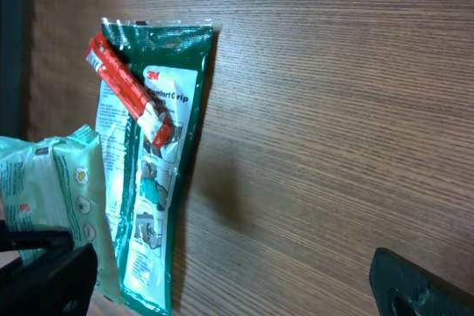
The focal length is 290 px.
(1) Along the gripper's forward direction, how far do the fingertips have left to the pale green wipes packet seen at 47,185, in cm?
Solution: 8.8 centimeters
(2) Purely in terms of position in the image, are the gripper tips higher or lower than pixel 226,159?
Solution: lower
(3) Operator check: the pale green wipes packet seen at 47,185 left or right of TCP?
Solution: left
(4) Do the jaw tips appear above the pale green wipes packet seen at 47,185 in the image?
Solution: no
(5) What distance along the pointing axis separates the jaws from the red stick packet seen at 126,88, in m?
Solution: 0.203 meters
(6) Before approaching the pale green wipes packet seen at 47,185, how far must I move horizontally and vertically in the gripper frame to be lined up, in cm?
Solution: 12.2 centimeters left, then 2.3 centimeters down
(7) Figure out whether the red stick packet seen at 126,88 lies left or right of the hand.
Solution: left
